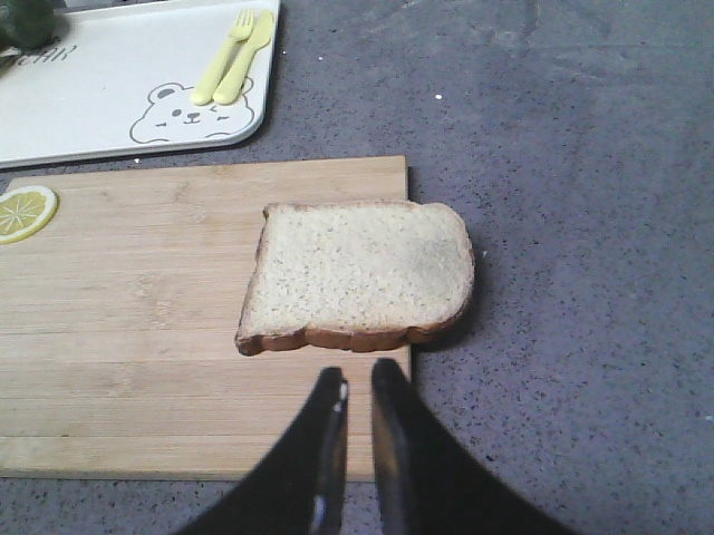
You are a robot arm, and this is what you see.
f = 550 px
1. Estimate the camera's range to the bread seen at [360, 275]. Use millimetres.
335
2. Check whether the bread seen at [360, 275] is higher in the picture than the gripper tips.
yes
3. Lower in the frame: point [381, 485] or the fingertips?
point [381, 485]
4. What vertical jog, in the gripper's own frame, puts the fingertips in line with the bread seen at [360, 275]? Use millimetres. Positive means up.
-59
